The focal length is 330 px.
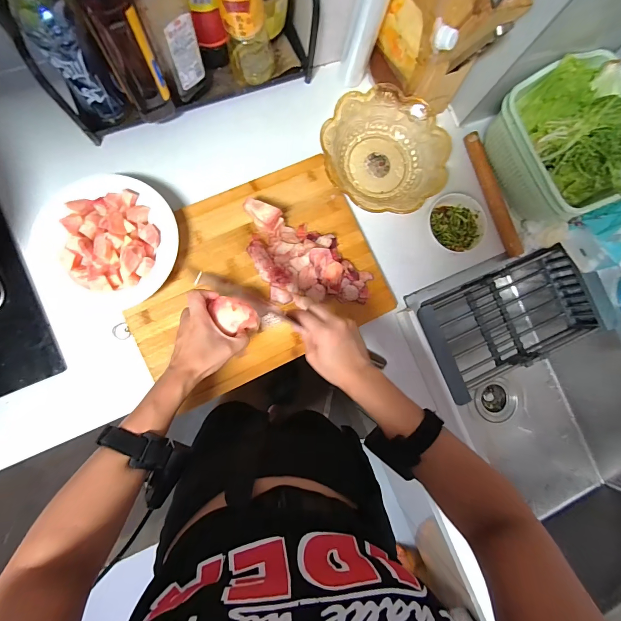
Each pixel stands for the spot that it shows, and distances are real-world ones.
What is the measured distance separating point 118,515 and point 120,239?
36.5cm

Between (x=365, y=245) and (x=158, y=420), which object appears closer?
(x=158, y=420)

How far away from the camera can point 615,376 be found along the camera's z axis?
2.308ft

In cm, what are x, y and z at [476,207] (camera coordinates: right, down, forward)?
(29.4, -18.3, 58.3)

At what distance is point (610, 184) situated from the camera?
1.780 ft

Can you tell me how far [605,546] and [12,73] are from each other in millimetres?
1570

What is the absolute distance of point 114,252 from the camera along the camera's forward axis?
48.8 centimetres

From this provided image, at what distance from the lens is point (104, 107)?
1.678 ft

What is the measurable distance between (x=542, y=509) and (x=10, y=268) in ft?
3.980

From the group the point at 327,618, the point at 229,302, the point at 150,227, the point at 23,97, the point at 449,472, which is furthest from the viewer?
the point at 23,97

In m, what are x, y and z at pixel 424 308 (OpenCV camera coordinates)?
(0.211, -0.003, 0.608)

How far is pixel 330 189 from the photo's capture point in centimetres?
57.7

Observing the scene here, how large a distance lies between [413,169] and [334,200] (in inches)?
6.57

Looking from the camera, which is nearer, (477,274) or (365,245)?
(365,245)

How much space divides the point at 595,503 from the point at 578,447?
0.148m

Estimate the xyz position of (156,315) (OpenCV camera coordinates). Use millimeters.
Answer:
(-247, 8, 530)

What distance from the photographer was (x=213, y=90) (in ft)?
1.883

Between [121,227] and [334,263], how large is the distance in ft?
1.084

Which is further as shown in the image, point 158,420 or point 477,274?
point 477,274

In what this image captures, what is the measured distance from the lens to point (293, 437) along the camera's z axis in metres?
0.659

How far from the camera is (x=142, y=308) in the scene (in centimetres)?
52.4

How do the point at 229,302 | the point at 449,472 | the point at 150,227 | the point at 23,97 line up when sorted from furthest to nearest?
the point at 23,97
the point at 150,227
the point at 229,302
the point at 449,472

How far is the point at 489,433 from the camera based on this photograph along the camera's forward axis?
782 mm
